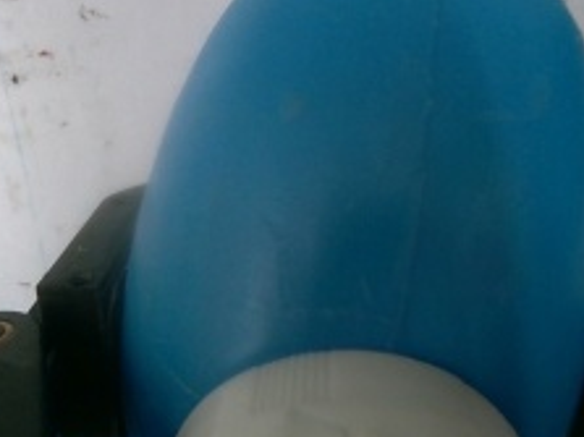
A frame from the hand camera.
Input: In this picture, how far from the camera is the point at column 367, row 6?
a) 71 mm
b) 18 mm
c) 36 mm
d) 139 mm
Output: a
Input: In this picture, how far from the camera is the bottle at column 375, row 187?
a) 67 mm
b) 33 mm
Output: a
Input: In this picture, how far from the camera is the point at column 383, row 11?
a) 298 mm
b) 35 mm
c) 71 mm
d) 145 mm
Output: c
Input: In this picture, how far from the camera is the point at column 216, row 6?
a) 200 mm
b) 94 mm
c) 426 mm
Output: a
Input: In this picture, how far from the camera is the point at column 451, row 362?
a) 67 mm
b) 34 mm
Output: a
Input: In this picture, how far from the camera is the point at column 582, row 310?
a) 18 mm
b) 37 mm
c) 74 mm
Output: c
